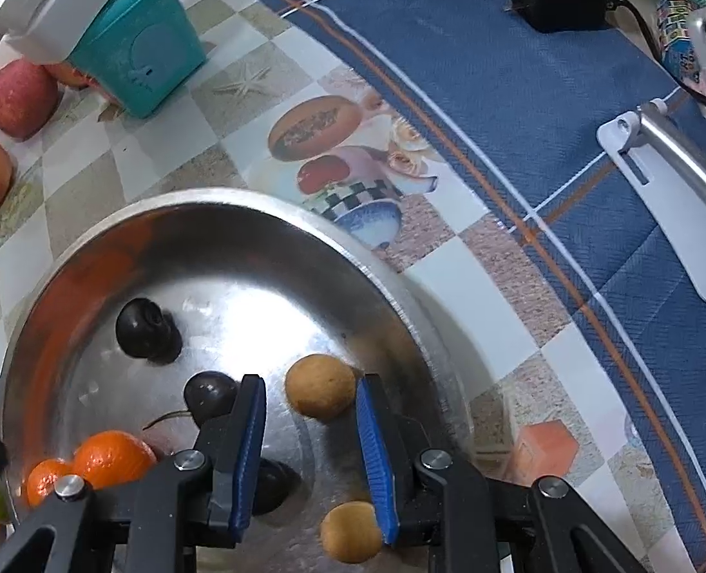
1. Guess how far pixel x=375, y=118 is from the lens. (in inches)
7.7 inches or so.
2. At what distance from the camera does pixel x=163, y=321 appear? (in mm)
The camera is 167 millimetres from pixel x=163, y=321.
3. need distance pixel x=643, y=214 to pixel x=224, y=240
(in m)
~0.211 metres
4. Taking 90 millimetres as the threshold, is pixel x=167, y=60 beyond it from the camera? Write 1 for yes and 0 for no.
1
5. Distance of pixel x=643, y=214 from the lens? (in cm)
It's 16.4 centimetres away.
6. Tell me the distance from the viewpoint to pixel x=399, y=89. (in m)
It's about 0.200 metres away.
